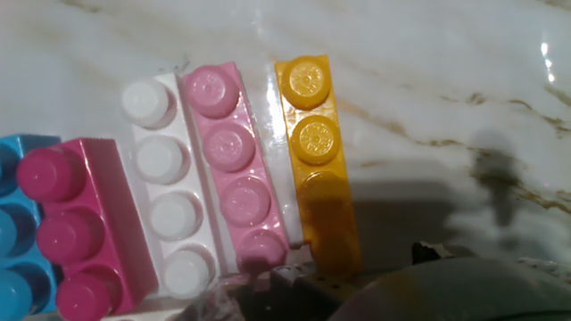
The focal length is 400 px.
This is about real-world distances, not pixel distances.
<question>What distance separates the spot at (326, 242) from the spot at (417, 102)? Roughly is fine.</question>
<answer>Around 103 millimeters.</answer>
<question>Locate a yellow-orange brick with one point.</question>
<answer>(319, 160)</answer>
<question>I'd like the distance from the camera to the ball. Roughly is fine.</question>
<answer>I can't find the ball in this picture.</answer>
